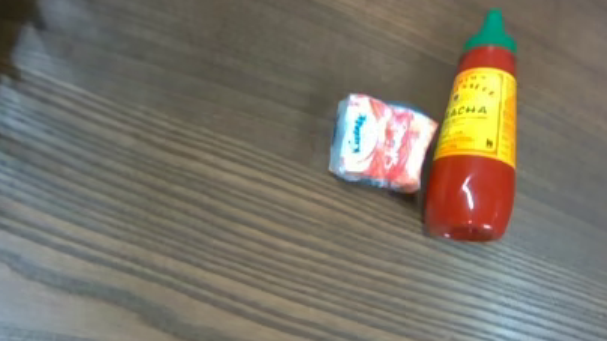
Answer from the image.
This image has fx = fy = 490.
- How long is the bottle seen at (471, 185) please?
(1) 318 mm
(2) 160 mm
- (2) 160 mm
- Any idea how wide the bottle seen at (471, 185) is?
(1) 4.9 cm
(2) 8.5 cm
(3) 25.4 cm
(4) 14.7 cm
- (1) 4.9 cm
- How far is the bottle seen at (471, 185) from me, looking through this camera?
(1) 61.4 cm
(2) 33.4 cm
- (2) 33.4 cm
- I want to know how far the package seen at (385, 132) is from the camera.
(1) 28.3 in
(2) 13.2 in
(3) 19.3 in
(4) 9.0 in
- (2) 13.2 in
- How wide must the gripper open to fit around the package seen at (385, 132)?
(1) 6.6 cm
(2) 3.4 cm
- (1) 6.6 cm
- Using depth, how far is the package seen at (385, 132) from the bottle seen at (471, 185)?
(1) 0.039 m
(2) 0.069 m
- (2) 0.069 m
